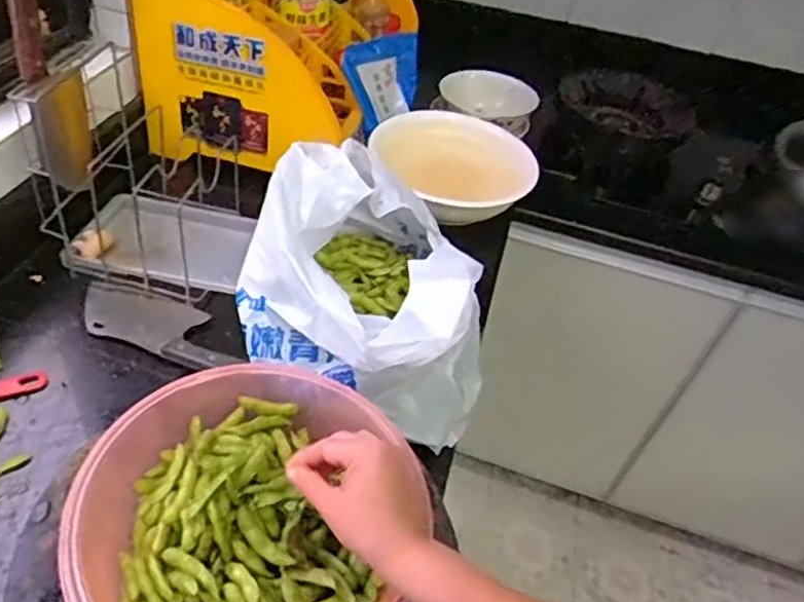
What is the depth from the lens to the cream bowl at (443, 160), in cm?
103.7
